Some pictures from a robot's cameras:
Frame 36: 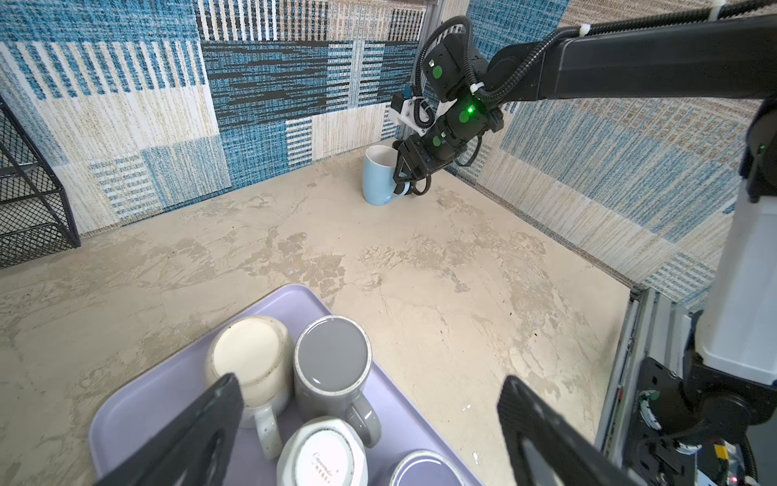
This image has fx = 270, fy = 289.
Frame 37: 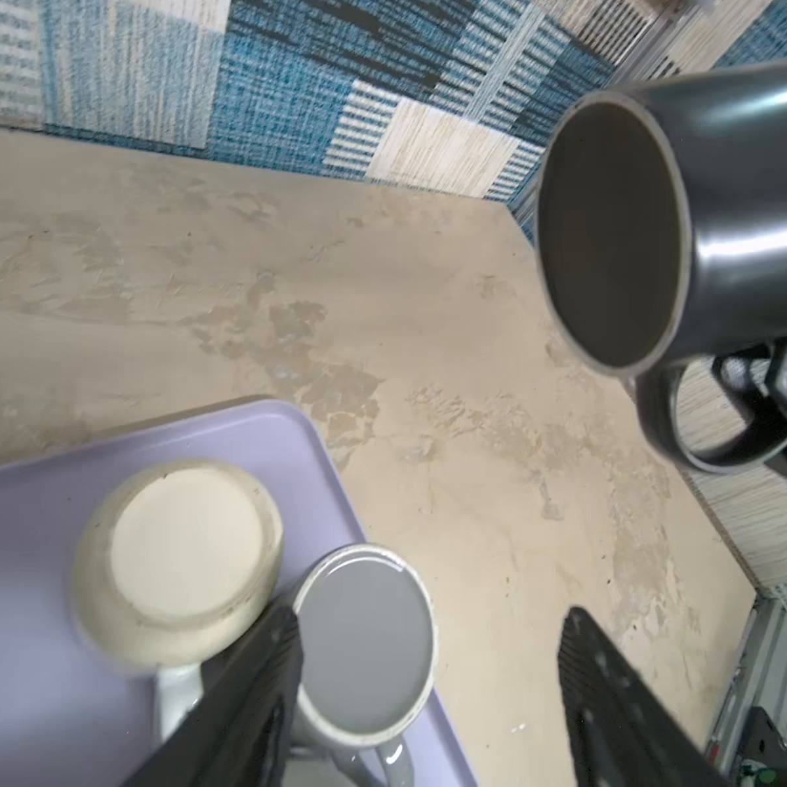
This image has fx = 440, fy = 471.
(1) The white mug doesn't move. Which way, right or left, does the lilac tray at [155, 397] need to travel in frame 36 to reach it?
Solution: Right
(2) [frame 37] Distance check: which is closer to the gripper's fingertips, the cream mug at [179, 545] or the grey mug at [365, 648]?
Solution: The grey mug
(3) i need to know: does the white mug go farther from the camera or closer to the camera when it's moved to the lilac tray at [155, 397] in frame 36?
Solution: Farther
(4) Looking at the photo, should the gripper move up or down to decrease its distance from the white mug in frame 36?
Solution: Down
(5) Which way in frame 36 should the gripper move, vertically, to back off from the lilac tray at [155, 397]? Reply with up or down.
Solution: Up
